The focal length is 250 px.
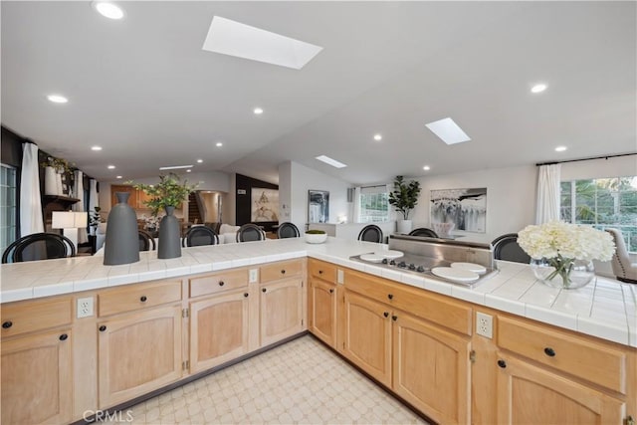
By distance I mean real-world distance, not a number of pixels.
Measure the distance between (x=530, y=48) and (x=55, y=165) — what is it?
6.64 metres

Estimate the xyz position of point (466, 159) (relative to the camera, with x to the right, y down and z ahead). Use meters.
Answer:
(3.42, -1.22, 5.76)

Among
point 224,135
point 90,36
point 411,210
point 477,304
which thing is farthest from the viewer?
point 411,210

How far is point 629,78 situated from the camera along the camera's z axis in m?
2.64

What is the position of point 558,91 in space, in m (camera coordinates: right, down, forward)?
(2.90, -1.47, 3.01)

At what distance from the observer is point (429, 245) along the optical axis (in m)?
1.99

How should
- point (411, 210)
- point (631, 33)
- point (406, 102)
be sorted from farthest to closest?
point (411, 210) → point (406, 102) → point (631, 33)

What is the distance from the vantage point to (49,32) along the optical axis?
4.98 feet

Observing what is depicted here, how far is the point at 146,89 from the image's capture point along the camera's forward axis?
2.43 meters

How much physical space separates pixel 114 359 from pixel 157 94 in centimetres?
241

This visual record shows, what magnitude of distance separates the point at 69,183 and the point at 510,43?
7.78 metres

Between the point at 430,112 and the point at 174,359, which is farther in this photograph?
the point at 430,112

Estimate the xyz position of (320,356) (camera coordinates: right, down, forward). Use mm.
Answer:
(22, 1282, 2213)

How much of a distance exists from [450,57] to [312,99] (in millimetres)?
1637

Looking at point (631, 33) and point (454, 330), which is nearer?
point (454, 330)

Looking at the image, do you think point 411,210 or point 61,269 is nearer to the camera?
point 61,269

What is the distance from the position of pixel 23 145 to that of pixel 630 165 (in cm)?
976

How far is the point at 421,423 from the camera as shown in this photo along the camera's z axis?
155 centimetres

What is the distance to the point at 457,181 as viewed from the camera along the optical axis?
22.4 feet

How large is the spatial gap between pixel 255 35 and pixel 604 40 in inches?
120

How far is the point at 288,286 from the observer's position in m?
2.31

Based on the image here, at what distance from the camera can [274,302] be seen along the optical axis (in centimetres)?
222

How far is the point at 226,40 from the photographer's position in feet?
6.57
